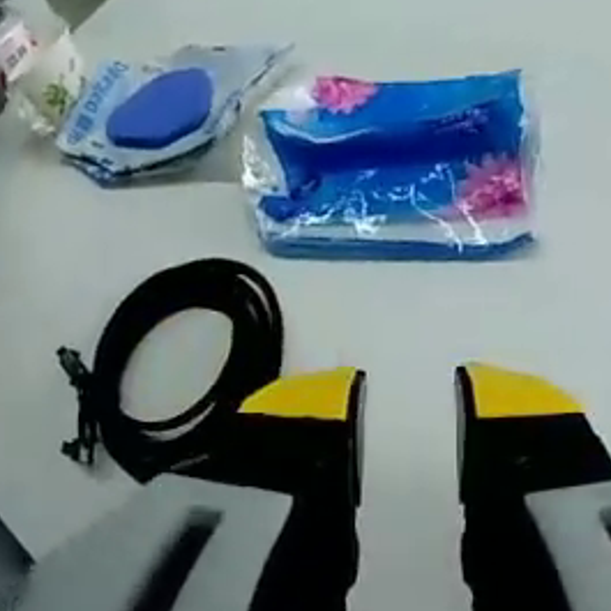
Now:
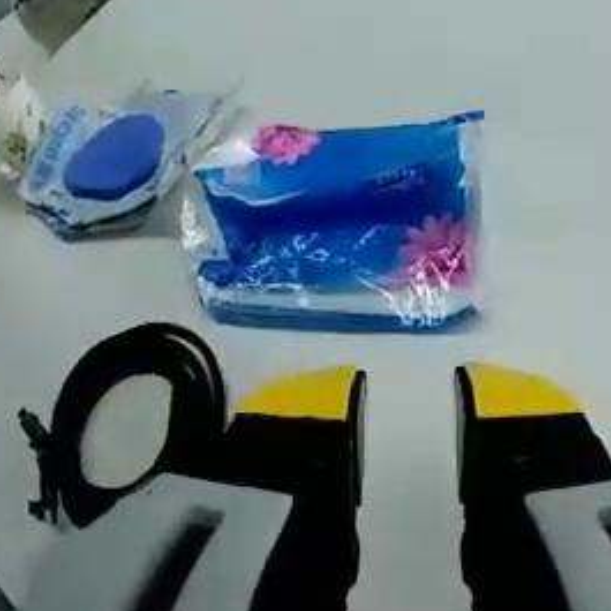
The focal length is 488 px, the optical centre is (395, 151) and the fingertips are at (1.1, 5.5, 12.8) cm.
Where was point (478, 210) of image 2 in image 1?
[537, 148]
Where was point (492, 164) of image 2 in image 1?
[546, 114]
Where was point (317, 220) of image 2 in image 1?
[378, 158]
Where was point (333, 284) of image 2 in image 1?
[392, 216]
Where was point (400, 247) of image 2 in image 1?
[459, 182]
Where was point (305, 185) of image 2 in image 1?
[372, 123]
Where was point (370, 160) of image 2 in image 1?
[430, 105]
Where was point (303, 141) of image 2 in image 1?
[358, 92]
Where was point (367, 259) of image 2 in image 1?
[427, 193]
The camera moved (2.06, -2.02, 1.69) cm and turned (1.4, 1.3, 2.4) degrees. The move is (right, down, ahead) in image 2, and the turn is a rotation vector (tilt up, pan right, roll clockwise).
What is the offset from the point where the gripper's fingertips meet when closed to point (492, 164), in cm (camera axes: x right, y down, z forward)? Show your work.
Same point in image 1: (546, 114)
Lens distortion: small
Without the rotation = (546, 114) rotated by (-1.4, -1.3, -2.4) degrees = (532, 120)
Parallax in y = 120 - 164 = -44 px
Pixels from centre = 120 - 151 = -31 px
Depth = (focal length * move down - pixels from centre * move ahead) / parallax = (488 * (-2.02) - (-31) * 1.69) / (-44) = (-985.76 - (-52.39)) / (-44) = -933.37 / (-44) = 21.2 cm
Right of the camera = (x - centre x) * depth / focal length = (492 - 395) * 21.2 / 488 = 4.2 cm
Down from the camera = (y - centre y) * depth / focal length = (164 - 151) * 21.2 / 488 = 0.6 cm
Offset = (right, down, depth) - fingertips = (4.2, 0.6, 21.2) - (1.1, 5.5, 12.8) = (3.1, -4.9, 8.4) cm
Between the fingers? no
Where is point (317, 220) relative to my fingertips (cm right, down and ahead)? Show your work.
Same point in image 1: (378, 158)
Lens distortion: small
Without the rotation = (378, 158) rotated by (-1.4, -1.3, -2.4) degrees = (367, 171)
Parallax in x = 367 - 317 = 50 px
Pixels from centre = 367 - 395 = -28 px
Depth = (focal length * move right - pixels from centre * move ahead) / parallax = (488 * 2.06 - (-28) * 1.69) / 50 = (1005.28 - (-47.32)) / 50 = 1052.6 / 50 = 21.1 cm
Right of the camera ≈ -3.5 cm
Down from the camera ≈ 3.1 cm
Offset = (right, down, depth) - fingertips = (-3.5, 3.1, 21.1) - (1.1, 5.5, 12.8) = (-4.6, -2.4, 8.3) cm
Between the fingers? no
